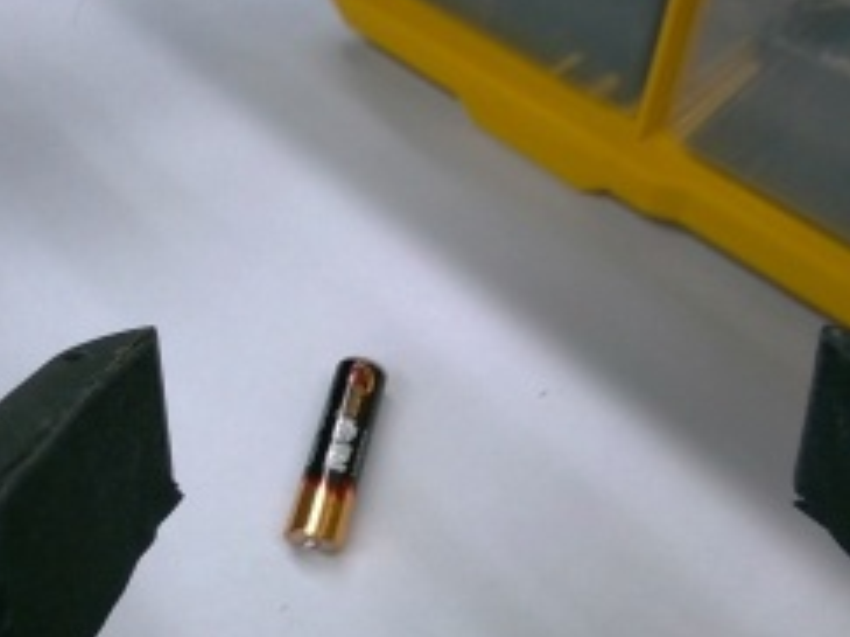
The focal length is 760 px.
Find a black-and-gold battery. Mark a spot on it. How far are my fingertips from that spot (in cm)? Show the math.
Where the fingertips would meet: pixel (478, 359), depth ≈ 11.2 cm
Black-and-gold battery: pixel (341, 446), depth ≈ 18.7 cm
Forward = object depth − fingertip depth = 18.7 − 11.2 = 7.5 cm
Right of the fingertips ≈ -2.8 cm
Down from the fingertips ≈ 2.6 cm
Straight-line distance = √(forward² + right² + down²) = √(7.5² + (-2.8)² + 2.6²) = 8.4 cm
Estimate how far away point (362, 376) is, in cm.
19.8
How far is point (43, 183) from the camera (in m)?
0.261
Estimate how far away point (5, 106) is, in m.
0.286
